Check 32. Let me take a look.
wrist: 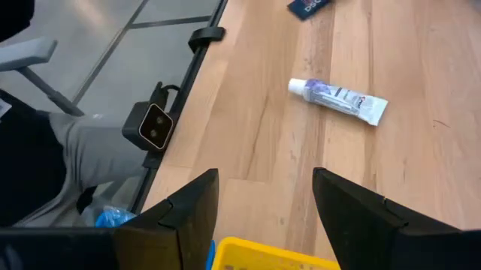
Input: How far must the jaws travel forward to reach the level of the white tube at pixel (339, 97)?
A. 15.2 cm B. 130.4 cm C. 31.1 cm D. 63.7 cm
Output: A.
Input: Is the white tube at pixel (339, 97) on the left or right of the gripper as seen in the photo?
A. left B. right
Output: B.
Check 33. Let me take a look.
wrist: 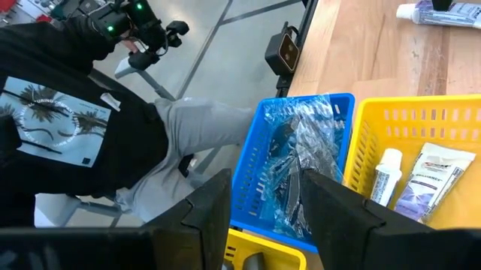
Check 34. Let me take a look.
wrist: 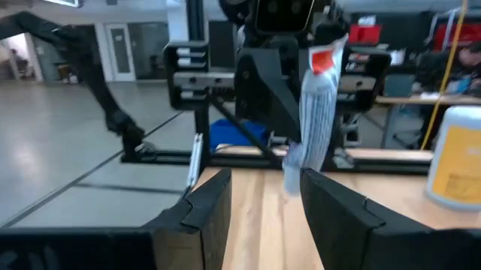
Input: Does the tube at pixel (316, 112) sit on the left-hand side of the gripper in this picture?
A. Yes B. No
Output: B.
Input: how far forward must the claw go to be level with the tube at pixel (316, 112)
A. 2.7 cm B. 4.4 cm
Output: A.
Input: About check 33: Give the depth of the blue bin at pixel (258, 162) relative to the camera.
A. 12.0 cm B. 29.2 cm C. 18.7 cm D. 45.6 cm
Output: B.
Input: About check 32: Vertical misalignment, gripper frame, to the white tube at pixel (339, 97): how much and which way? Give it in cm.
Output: 0.5 cm up
